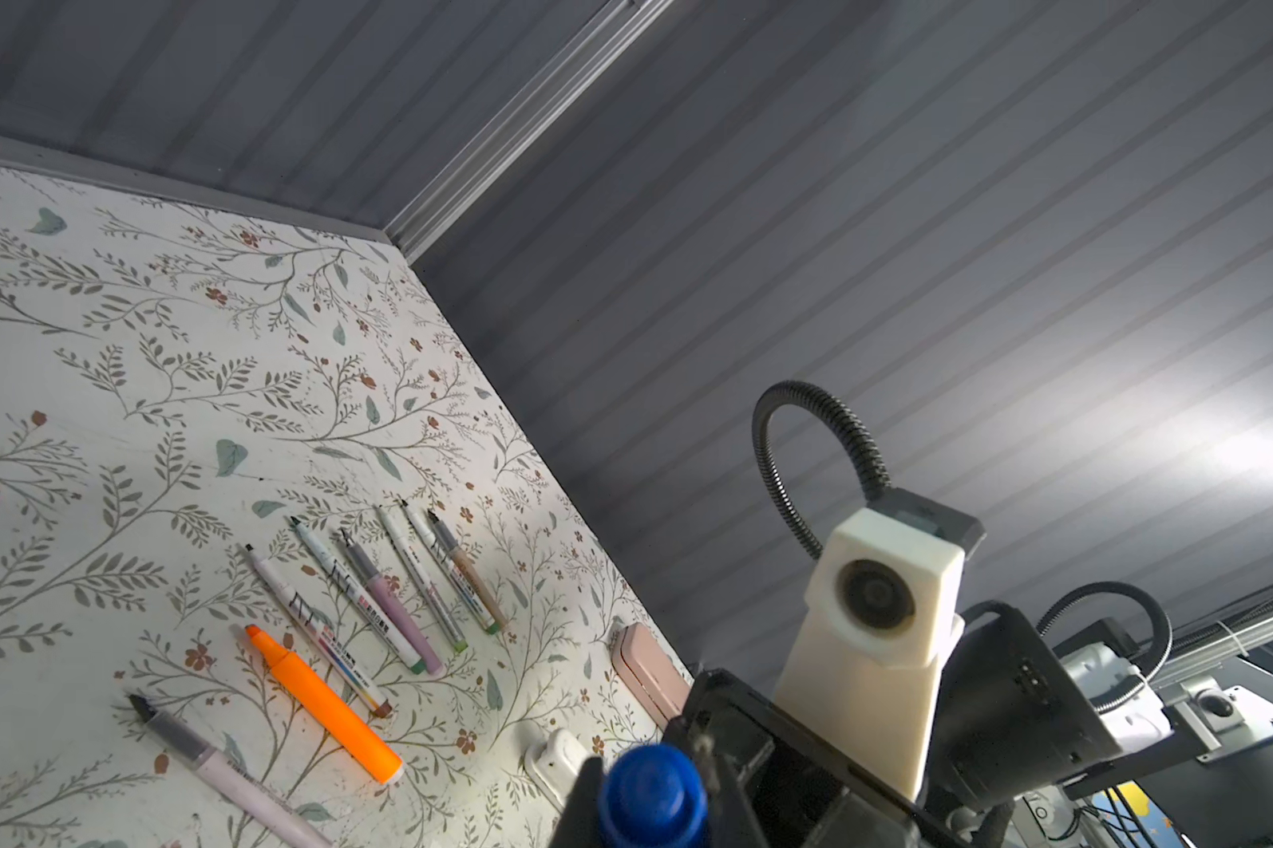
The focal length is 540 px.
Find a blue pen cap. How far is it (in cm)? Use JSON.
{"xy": [653, 802], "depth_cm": 7.3}
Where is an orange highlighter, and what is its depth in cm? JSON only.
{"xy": [296, 676], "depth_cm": 31.3}
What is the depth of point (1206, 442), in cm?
64.5
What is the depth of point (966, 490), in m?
0.710
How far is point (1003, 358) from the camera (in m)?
0.663
